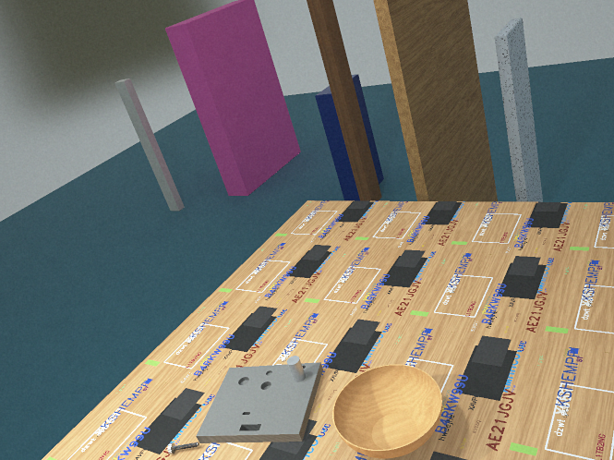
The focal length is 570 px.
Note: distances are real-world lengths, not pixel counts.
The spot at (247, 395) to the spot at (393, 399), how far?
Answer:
Roughly 21.6 centimeters.
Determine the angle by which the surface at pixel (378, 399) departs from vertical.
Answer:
Roughly 49°.
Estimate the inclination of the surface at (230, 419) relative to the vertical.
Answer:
Roughly 90°.
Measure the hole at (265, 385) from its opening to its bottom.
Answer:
Roughly 0.8 centimeters.
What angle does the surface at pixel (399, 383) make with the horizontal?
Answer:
Roughly 52°.
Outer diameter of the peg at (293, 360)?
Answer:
Roughly 1.9 centimeters.
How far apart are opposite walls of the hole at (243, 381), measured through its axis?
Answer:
Roughly 1.7 centimeters.
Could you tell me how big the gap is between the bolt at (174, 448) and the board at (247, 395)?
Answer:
Roughly 0.5 centimeters.
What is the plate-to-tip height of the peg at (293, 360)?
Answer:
Roughly 3.3 centimeters.
